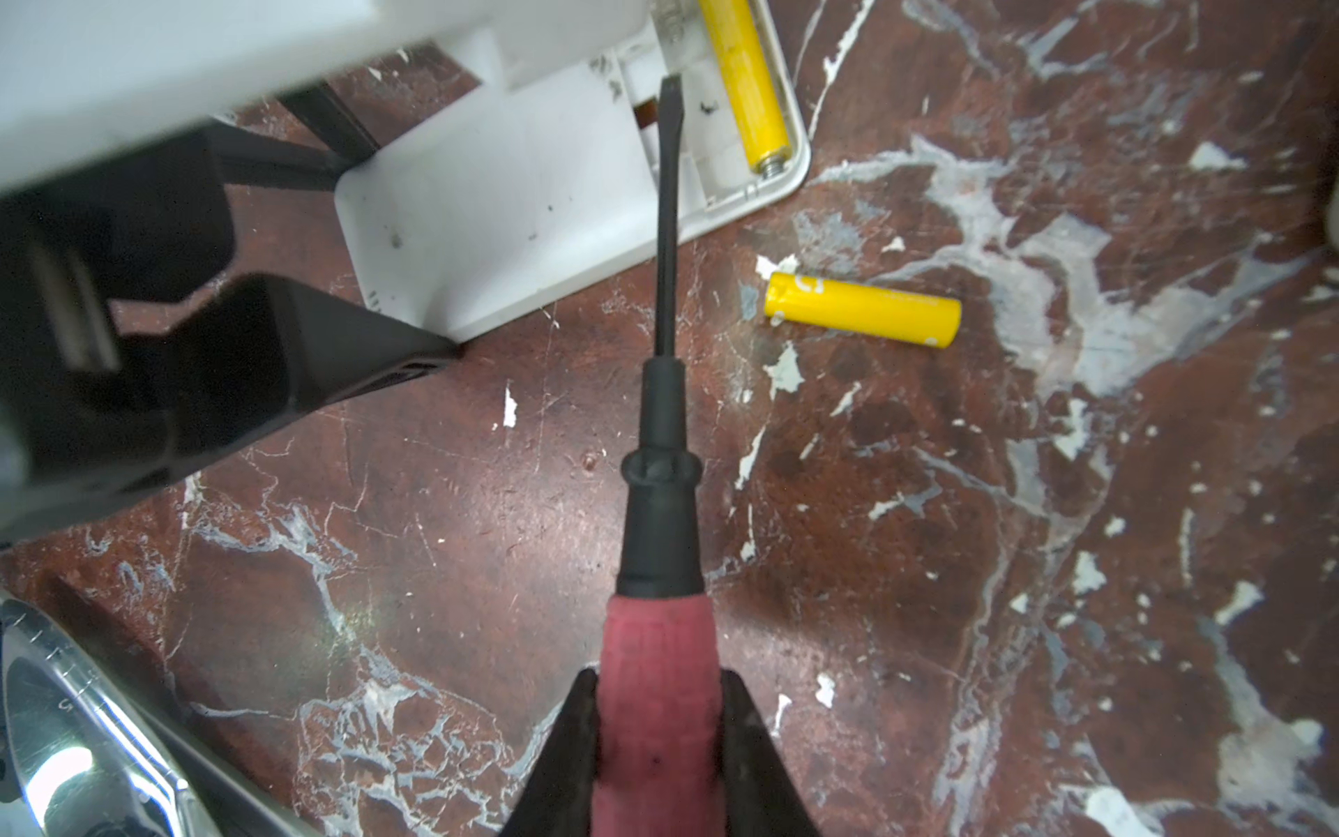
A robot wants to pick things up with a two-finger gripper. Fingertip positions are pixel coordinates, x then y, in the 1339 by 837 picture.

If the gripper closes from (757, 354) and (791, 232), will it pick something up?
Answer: Yes

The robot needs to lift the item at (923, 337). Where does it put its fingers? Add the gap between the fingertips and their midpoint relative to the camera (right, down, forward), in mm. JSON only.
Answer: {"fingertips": [[838, 380], [870, 238]], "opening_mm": 33, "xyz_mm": [50, -26, 117]}

